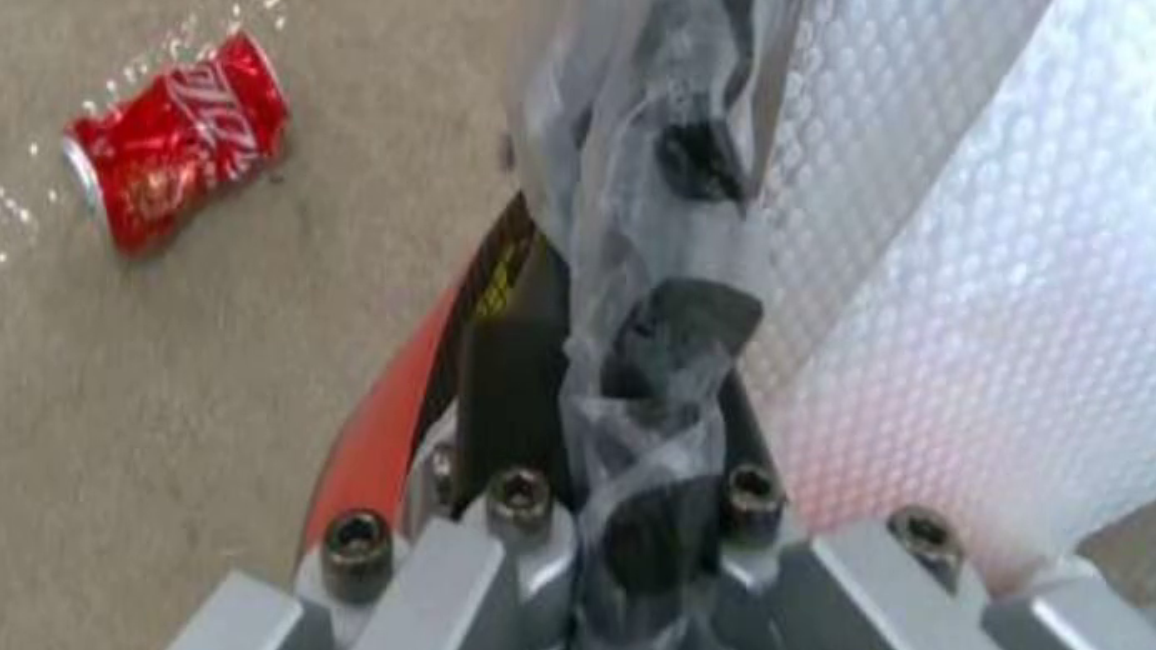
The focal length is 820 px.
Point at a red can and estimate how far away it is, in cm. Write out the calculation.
Position in the image: (177, 137)
Edge pixels: (91, 196), (280, 93)
Apparent span = √((280 - 91)² + (196 - 93)²) = 215 px
Actual span ≈ 11.8 cm
Distance = focal length · actual span / apparent span = 820 · 11.8 / 215 = 45.0 cm
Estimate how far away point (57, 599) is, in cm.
42.5
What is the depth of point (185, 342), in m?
0.485
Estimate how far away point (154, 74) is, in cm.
53.0
